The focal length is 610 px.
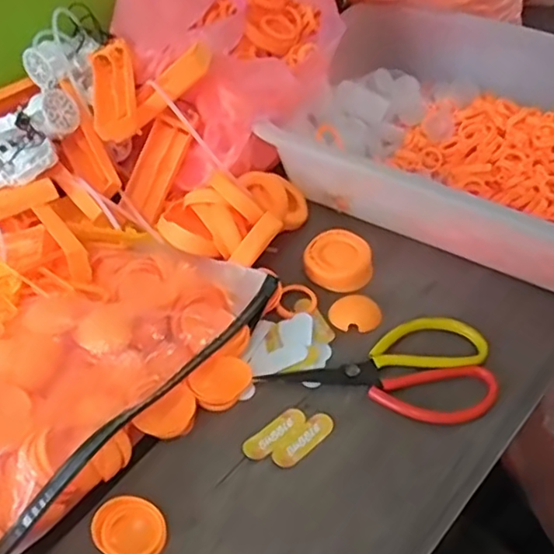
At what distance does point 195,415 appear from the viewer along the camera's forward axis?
43.4cm

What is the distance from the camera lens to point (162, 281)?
0.469m

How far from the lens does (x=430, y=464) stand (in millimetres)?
409

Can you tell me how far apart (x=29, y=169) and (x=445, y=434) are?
382 mm

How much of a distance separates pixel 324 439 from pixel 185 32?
0.385 m

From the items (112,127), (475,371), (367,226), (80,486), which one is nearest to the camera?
(80,486)

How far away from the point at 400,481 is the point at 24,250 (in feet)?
1.089

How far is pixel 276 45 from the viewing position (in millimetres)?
580

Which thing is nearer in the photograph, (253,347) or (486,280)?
(253,347)

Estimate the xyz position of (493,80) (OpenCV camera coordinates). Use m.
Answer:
(0.245, -0.221, 0.692)

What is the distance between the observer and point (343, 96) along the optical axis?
23.97 inches

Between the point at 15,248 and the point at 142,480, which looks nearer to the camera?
the point at 142,480

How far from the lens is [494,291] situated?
0.517 m

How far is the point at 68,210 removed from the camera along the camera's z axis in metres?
0.515

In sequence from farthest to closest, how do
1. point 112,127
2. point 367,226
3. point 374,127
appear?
point 374,127 > point 367,226 > point 112,127

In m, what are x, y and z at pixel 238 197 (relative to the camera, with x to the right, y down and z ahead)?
(-0.030, -0.063, 0.495)

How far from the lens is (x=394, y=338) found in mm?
469

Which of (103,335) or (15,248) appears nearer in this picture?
(103,335)

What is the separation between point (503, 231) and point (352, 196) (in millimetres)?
140

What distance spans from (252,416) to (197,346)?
0.212ft

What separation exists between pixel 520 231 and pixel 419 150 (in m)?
0.176

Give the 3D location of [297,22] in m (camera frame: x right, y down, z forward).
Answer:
(0.021, -0.247, 0.610)

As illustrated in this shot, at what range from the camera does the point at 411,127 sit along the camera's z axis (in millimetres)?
624
